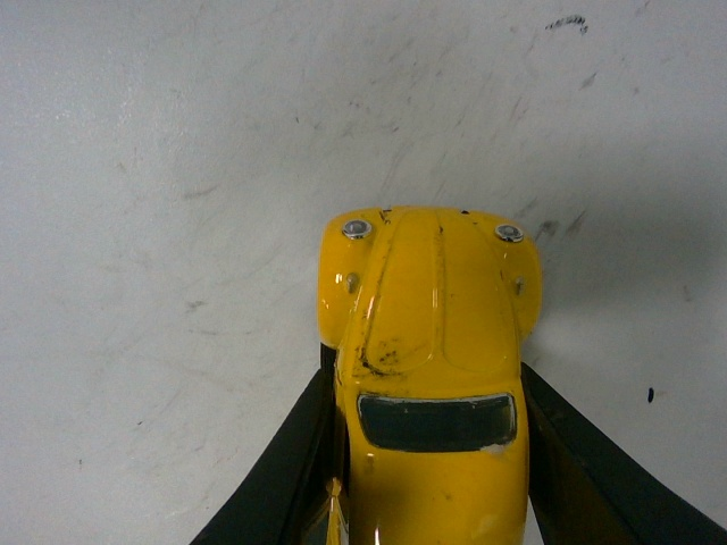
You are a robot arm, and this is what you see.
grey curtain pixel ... Not in the image
